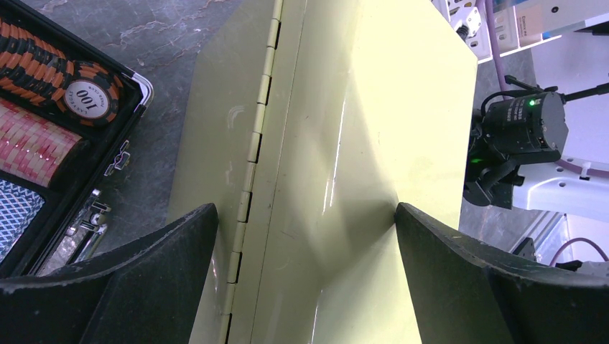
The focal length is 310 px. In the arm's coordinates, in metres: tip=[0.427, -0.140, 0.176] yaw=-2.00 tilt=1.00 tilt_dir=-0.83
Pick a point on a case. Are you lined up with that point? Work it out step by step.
Case: at (70, 193)
Where the gripper would land if lowered straight down: (305, 211)
Error right in the image ≈ -0.104 m
Error up in the image ≈ 0.006 m
Image right, in the arm's axes = (cos(yaw), sin(yaw)) = (cos(-2.00), sin(-2.00)) = (-0.416, -0.909)
Image up, in the arm's axes = (-sin(yaw), cos(yaw)) = (0.909, -0.416)
Move = error right · image right + error up · image up = -0.104 · (-0.416, -0.909) + 0.006 · (0.909, -0.416) = (0.049, 0.092) m
Goal = tip + move = (0.427, -0.140) + (0.049, 0.092) = (0.476, -0.048) m
Length of the move = √(0.049² + 0.092²) = 0.104 m
Lined up (within 0.02 m)? 0.104 ≥ 0.02, so no
